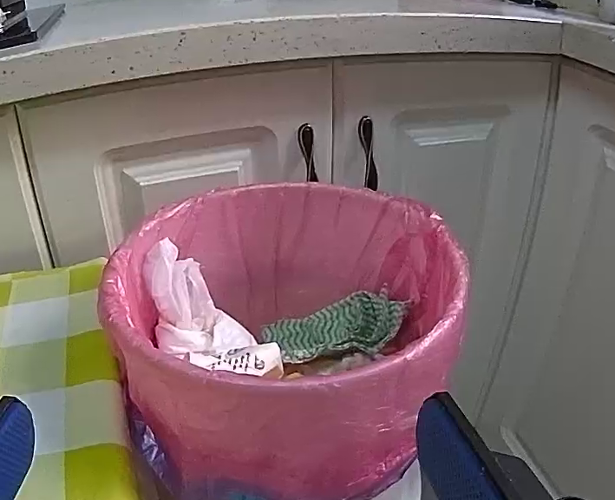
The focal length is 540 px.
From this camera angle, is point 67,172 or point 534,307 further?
point 534,307

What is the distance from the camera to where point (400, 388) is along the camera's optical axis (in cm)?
27.3

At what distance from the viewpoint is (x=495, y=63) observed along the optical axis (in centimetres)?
55.0

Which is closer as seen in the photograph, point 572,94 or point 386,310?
point 386,310

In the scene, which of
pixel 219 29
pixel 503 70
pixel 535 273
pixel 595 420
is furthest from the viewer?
pixel 535 273

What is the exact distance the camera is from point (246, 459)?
0.285 metres

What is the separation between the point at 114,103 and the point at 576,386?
656mm

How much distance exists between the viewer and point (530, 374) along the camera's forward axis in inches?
29.59

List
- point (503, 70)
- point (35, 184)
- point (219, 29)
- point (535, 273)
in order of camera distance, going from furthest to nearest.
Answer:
point (535, 273)
point (503, 70)
point (35, 184)
point (219, 29)

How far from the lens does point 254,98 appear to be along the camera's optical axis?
0.479 m

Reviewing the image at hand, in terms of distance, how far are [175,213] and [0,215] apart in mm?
187

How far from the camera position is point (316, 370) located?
15.09 inches

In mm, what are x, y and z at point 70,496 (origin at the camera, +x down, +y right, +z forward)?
(141, -130, 259)

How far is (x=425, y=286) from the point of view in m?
0.389

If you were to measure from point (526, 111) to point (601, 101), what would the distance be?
0.100 m

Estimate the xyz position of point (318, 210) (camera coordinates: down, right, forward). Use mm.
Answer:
(-33, 10, 448)

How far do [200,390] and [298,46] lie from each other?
0.308 metres

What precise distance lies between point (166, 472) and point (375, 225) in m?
0.244

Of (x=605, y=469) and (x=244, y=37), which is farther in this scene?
(x=605, y=469)

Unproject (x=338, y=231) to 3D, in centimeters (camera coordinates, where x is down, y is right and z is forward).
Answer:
(-1.6, 2.6, 45.0)

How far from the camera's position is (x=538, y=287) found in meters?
0.707

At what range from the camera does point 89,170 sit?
45.5 cm

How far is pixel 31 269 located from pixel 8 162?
4.54 inches
